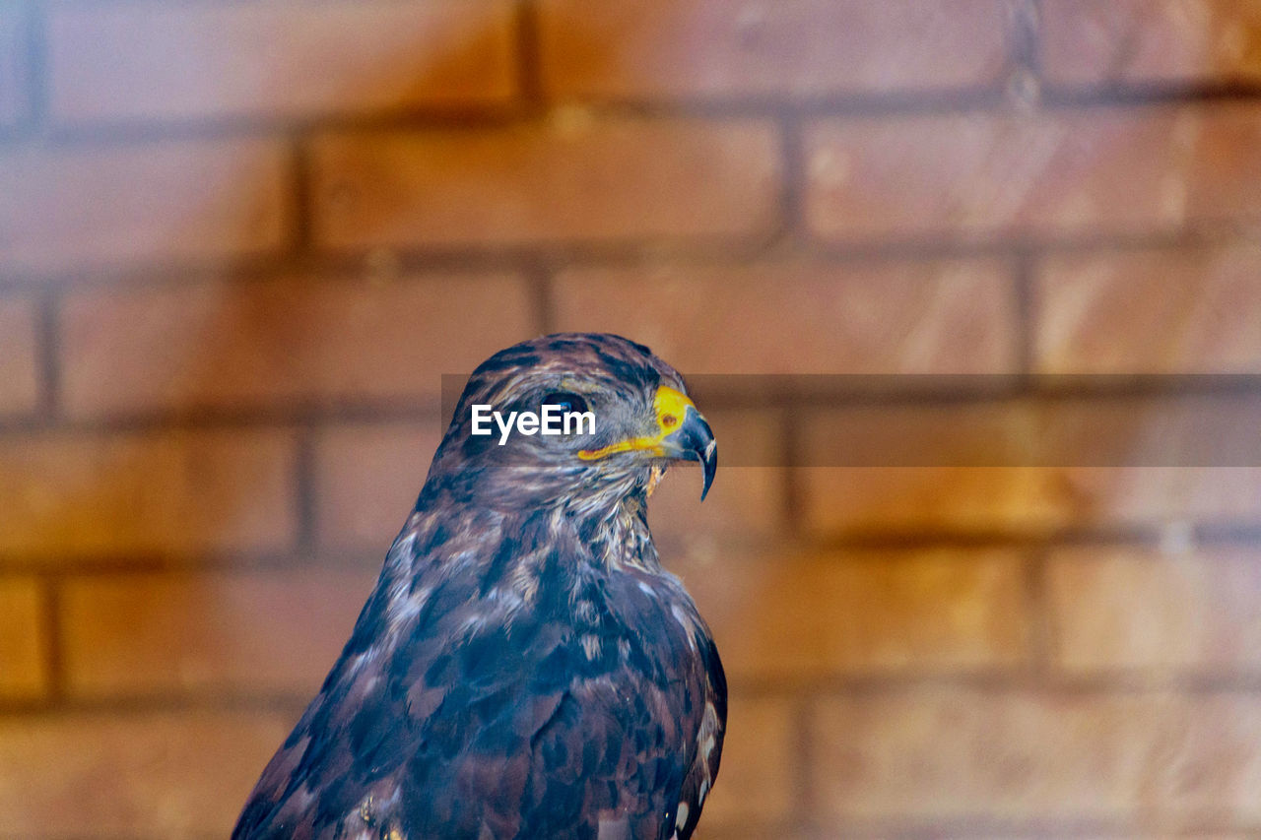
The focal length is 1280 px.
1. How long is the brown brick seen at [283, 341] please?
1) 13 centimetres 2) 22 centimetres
2) 22 centimetres
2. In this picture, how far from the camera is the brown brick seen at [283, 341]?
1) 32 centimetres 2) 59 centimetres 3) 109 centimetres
2) 59 centimetres
